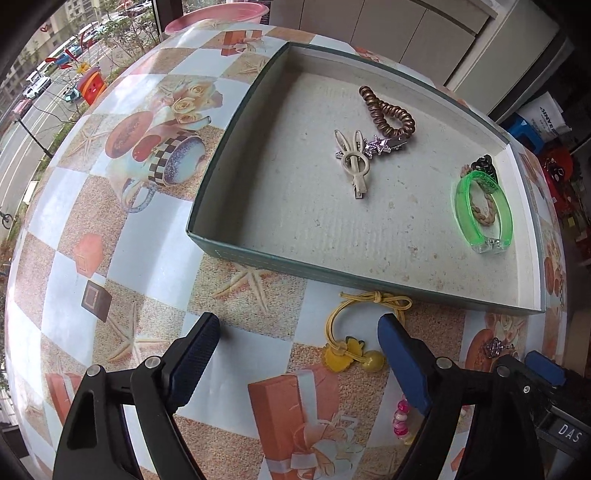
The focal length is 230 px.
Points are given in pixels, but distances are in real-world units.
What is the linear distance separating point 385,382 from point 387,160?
155 mm

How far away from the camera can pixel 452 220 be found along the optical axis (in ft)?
0.49

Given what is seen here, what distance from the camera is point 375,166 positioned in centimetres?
15.5

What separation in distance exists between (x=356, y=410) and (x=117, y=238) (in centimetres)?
18.4

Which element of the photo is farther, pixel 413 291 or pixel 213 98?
pixel 213 98

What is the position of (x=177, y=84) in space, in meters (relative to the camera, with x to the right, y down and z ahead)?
(-0.113, -0.152, 0.163)

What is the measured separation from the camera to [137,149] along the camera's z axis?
5.36 inches

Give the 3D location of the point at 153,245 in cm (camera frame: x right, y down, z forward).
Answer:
(-8.6, 0.2, 12.1)

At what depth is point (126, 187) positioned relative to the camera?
0.415ft

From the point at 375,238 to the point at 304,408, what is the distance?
0.364 feet

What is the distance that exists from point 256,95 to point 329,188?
8.5 centimetres

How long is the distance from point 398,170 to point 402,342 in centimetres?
12.6

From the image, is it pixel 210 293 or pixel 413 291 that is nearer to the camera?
pixel 413 291

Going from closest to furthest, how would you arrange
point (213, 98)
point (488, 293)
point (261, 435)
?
1. point (261, 435)
2. point (488, 293)
3. point (213, 98)

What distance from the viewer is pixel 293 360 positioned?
0.11m

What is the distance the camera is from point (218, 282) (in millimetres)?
122

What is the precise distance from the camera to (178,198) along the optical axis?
133 mm

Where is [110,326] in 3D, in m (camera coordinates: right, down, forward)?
(-0.114, 0.051, 0.100)

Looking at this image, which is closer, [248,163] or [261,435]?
[261,435]

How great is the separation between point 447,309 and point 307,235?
0.371 ft

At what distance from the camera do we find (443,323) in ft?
0.42

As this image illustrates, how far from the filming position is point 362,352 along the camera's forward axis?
113 mm

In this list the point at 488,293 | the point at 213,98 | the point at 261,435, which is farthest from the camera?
the point at 213,98
